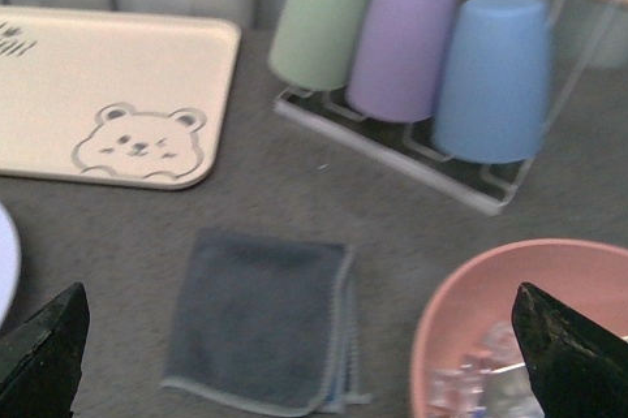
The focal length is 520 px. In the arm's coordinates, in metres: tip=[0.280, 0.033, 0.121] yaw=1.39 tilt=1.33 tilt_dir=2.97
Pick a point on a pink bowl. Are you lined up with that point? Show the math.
Pink bowl: pixel (614, 284)
Going straight down, the gripper lands: below the image
Gap right in the image ≈ 0.196 m
Gap up in the image ≈ 0.115 m
Image right, in the arm's axes = (cos(yaw), sin(yaw)) = (cos(1.39), sin(1.39)) = (0.180, 0.984)
Image up, in the arm's axes = (-sin(yaw), cos(yaw)) = (-0.984, 0.180)
Move = gap right · image right + gap up · image up = 0.196 · (0.180, 0.984) + 0.115 · (-0.984, 0.180) = (-0.078, 0.214) m
Target = tip + move = (0.280, 0.033) + (-0.078, 0.214) = (0.202, 0.247) m
Length of the move = √((-0.078)² + 0.214²) = 0.228 m
Lined up (within 0.02 m)? 0.228 ≥ 0.02, so no
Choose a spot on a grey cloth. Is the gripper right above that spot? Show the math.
Grey cloth: pixel (263, 343)
Going straight down, the gripper lands: below the image
Gap right in the image ≈ -0.004 m
Gap up in the image ≈ 0.114 m
Image right, in the arm's axes = (cos(yaw), sin(yaw)) = (cos(1.39), sin(1.39)) = (0.180, 0.984)
Image up, in the arm's axes = (-sin(yaw), cos(yaw)) = (-0.984, 0.180)
Move = gap right · image right + gap up · image up = -0.004 · (0.180, 0.984) + 0.114 · (-0.984, 0.180) = (-0.113, 0.017) m
Target = tip + move = (0.280, 0.033) + (-0.113, 0.017) = (0.167, 0.050) m
Length of the move = √((-0.113)² + 0.017²) = 0.114 m
Lined up (within 0.02 m)? 0.114 ≥ 0.02, so no
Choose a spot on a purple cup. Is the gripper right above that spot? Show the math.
Purple cup: pixel (408, 24)
Going straight down, the gripper lands: below the image
Gap right in the image ≈ 0.105 m
Gap up in the image ≈ 0.296 m
Image right, in the arm's axes = (cos(yaw), sin(yaw)) = (cos(1.39), sin(1.39)) = (0.180, 0.984)
Image up, in the arm's axes = (-sin(yaw), cos(yaw)) = (-0.984, 0.180)
Move = gap right · image right + gap up · image up = 0.105 · (0.180, 0.984) + 0.296 · (-0.984, 0.180) = (-0.272, 0.157) m
Target = tip + move = (0.280, 0.033) + (-0.272, 0.157) = (0.008, 0.190) m
Length of the move = √((-0.272)² + 0.157²) = 0.314 m
Lined up (within 0.02 m)? 0.314 ≥ 0.02, so no
